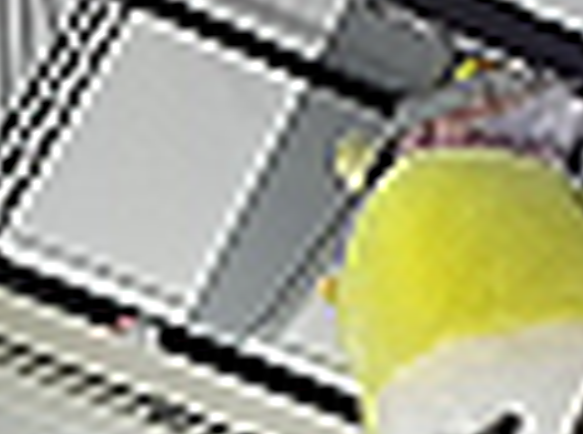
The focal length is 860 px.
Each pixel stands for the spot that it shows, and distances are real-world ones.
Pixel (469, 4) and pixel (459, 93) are 0.37 metres apart.
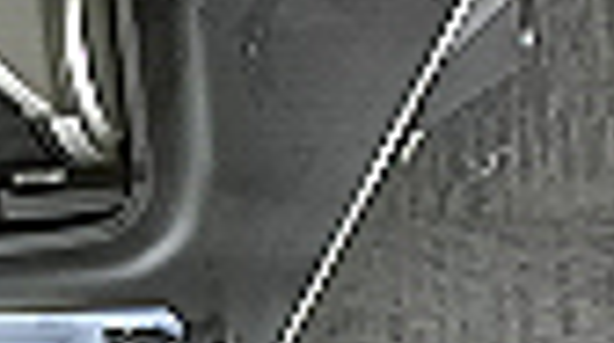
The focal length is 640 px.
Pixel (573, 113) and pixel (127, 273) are 0.49 metres apart.
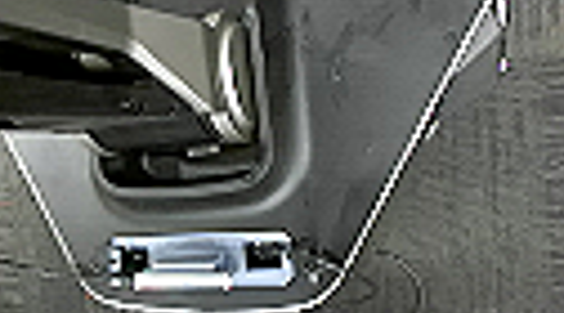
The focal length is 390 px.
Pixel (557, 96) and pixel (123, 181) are 0.64 metres apart.
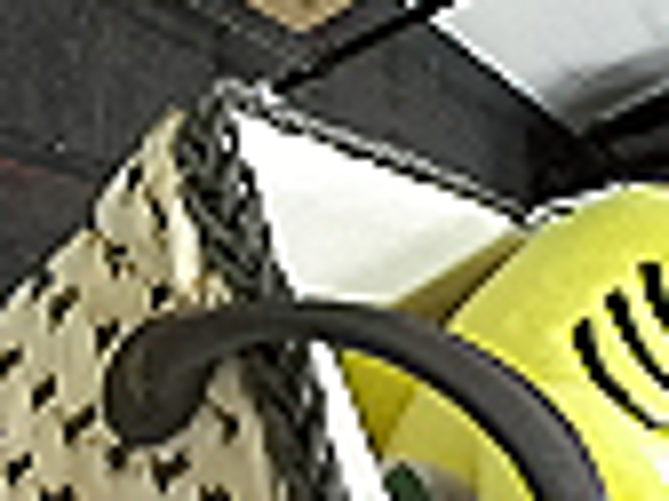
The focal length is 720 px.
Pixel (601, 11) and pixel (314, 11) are 0.86 metres apart.
